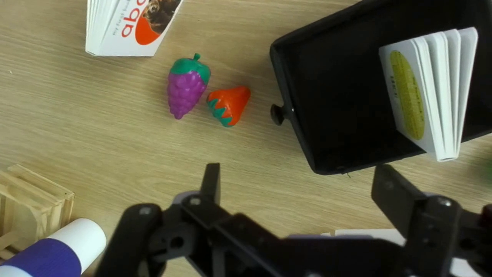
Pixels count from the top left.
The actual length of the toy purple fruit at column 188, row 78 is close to 6 centimeters.
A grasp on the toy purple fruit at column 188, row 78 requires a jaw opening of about 4 centimeters.
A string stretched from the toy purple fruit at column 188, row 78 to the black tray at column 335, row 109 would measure 17 centimeters.
